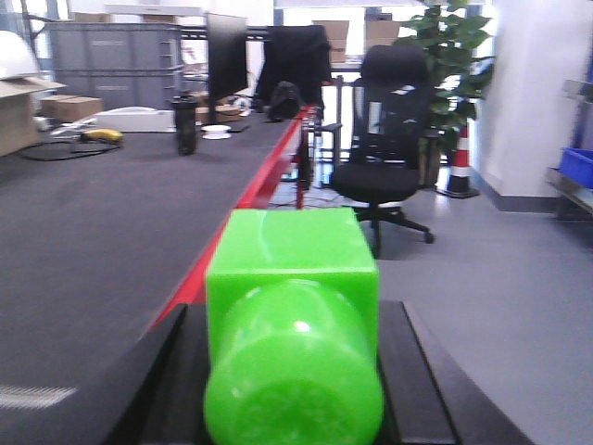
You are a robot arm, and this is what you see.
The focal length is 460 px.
How much is the distance from the dark jacket @ (x=296, y=60) to the black bottle @ (x=186, y=123)?
1) 12.1 feet 2) 3.7 feet 3) 6.7 feet
Answer: 2
Which object has the greater depth, point (x=71, y=118) or the green block @ (x=292, y=250)?
1) the green block @ (x=292, y=250) 2) point (x=71, y=118)
Answer: 2
Does the black bottle @ (x=186, y=123) appear deeper in the image than the dark jacket @ (x=296, y=60)?
1) No 2) Yes
Answer: 1
Which has the larger distance to the camera, point (x=230, y=110) or point (x=274, y=46)?
1) point (x=274, y=46) 2) point (x=230, y=110)
Answer: 1
